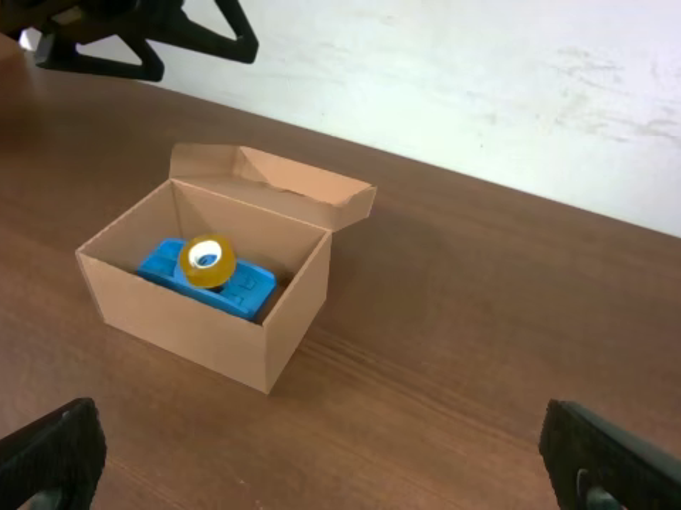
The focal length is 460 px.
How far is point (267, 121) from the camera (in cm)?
82.3
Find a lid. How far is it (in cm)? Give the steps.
Pixel: (304, 191)
Endpoints: (174, 152), (367, 212)
Apparent size = √((367 - 174)² + (212 - 152)²) = 202 px
Real size ≈ 23.5 cm
Depth = focal length · real size / apparent size = 460 · 23.5 / 202 = 53.5 cm
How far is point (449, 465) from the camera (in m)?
0.388
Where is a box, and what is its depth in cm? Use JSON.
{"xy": [240, 193], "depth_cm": 51.1}
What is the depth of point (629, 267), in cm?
58.9
